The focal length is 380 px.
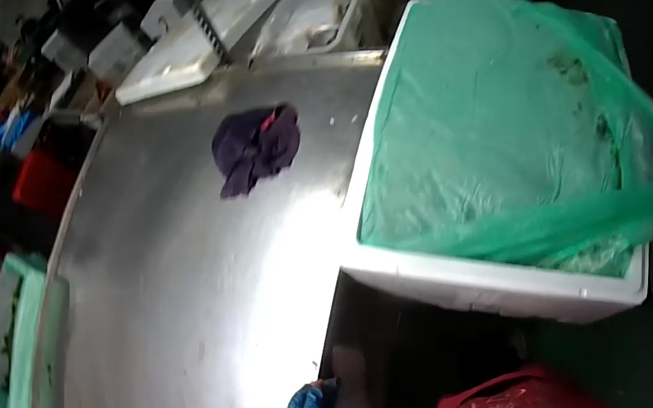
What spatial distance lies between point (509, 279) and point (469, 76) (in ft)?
1.079

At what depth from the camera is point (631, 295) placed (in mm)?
355

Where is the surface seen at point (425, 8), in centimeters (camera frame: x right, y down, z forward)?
(16.8, -39.3, 65.0)

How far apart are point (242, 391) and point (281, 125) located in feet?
1.703

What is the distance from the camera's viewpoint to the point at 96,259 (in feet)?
2.891

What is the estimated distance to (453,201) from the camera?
0.482 metres

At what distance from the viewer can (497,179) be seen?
18.46 inches

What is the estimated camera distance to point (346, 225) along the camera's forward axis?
63.2cm

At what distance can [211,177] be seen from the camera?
0.799 meters

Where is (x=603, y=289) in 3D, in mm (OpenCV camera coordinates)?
(353, 101, 376)

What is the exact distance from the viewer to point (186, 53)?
0.966 meters

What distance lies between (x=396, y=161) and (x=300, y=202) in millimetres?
222

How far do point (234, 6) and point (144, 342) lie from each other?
39.05 inches

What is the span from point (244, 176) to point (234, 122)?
0.551 ft

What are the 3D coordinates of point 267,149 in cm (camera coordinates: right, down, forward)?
(-12.1, -11.0, 74.5)

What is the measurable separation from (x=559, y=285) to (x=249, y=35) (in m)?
1.116

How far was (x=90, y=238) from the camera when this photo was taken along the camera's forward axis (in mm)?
914

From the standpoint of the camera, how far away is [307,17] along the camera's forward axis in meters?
1.090
